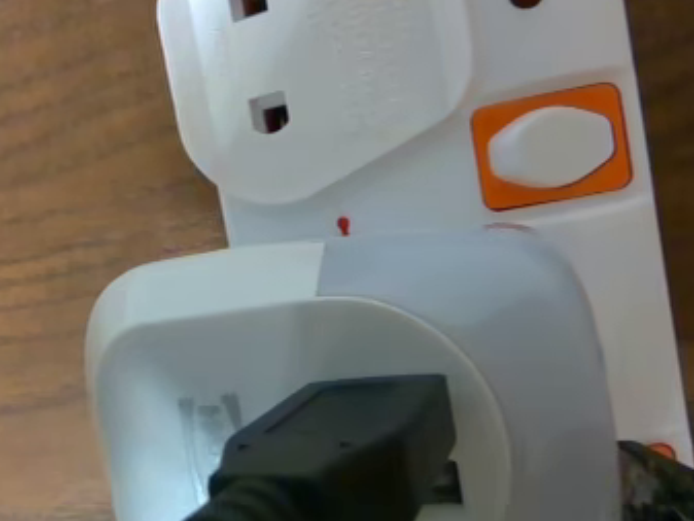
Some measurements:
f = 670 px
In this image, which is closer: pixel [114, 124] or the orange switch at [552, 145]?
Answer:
It looks like the orange switch at [552, 145] is nearer.
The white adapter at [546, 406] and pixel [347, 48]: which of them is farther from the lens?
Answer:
Pixel [347, 48].
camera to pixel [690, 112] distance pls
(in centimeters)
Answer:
Roughly 11.9 centimeters from the viewpoint.
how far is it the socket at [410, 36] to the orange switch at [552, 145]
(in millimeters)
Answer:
It's about 26 millimeters.
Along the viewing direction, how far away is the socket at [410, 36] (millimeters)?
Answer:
Around 99 millimeters.
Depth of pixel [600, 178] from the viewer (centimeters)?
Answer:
Roughly 10.3 centimeters.
